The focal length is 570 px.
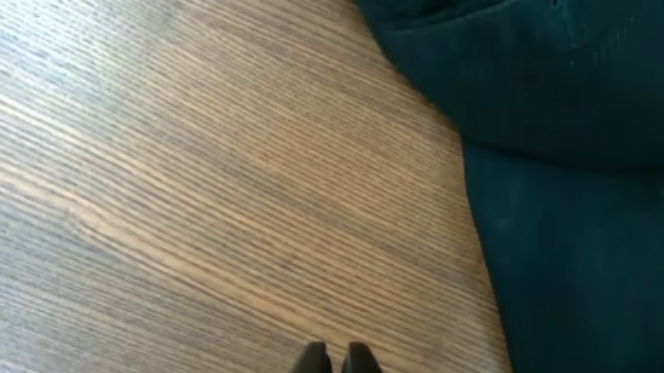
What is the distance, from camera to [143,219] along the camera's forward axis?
8.93 inches

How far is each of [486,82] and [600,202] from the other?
8.1cm

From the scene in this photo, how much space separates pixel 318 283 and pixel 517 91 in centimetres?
11.2

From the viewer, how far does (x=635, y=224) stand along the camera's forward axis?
0.227 meters

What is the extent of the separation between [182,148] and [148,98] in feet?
0.079

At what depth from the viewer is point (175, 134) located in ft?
0.742

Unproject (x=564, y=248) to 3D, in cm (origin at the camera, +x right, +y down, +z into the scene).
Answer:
(9.6, 2.6, 23.1)

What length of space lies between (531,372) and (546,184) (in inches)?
3.33

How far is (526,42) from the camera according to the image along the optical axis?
6.70 inches

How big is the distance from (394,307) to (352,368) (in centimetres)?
16.3

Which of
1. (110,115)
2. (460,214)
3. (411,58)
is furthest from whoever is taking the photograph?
(460,214)

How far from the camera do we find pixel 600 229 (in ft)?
0.747

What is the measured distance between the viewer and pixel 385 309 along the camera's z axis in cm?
24.2

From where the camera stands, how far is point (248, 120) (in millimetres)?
229

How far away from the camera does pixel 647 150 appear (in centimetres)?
19.1

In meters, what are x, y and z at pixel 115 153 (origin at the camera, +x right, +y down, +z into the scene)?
(-0.086, -0.013, 0.224)

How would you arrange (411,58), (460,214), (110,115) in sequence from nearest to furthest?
1. (411,58)
2. (110,115)
3. (460,214)

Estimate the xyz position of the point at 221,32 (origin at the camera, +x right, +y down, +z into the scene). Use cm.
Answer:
(-4.5, -6.2, 22.5)

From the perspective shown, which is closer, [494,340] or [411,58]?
[411,58]

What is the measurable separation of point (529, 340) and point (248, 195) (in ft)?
0.444

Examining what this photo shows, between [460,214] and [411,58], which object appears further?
[460,214]

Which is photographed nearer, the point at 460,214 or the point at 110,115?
the point at 110,115

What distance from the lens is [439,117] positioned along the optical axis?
0.784ft
